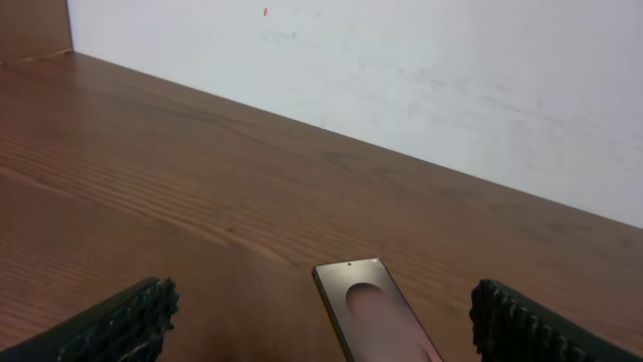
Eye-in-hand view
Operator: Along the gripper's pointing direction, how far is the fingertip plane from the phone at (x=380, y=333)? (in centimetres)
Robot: about 11.6 cm
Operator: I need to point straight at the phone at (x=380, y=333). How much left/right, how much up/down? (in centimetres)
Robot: right 4.7 cm, down 16.0 cm
